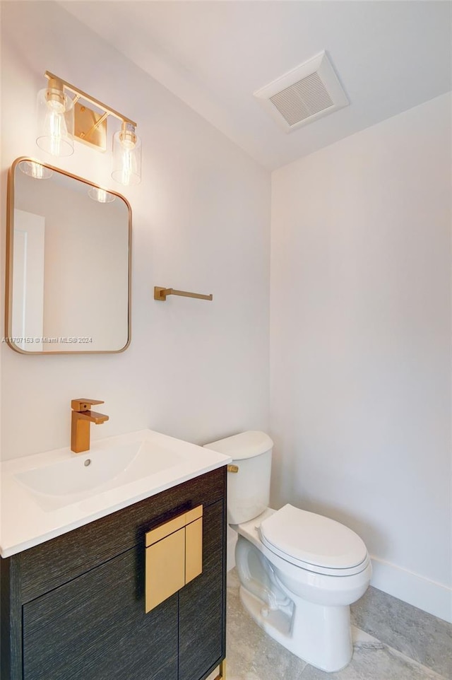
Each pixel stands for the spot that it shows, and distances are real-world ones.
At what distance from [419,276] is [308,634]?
1680 mm

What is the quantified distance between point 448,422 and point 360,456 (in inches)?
18.7

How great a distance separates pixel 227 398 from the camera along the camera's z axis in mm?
1816

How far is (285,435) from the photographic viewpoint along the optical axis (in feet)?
6.86

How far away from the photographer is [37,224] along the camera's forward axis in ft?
3.49

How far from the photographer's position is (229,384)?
184 centimetres

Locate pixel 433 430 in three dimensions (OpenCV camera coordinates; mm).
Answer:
(1006, 437, 1561)

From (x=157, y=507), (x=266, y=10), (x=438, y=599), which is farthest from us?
(x=438, y=599)

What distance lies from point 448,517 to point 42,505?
1.72 m

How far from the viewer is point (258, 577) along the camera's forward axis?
1614 millimetres

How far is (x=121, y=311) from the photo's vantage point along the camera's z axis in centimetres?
130

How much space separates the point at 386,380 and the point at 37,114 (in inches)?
73.1

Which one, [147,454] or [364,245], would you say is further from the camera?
[364,245]

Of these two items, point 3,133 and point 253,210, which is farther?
point 253,210

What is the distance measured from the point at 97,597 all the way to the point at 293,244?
195 cm

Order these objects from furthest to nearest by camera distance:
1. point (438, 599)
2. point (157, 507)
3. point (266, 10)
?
point (438, 599), point (266, 10), point (157, 507)

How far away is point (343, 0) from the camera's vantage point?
1132mm

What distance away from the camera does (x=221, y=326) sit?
5.87 ft

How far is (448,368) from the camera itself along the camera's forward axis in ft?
4.99

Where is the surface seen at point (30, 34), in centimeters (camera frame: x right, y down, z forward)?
(-64, -100, 105)

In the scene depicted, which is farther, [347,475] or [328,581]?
[347,475]

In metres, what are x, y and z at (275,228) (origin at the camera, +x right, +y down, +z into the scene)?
(0.34, -0.75, 2.17)

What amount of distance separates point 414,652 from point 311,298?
1707mm
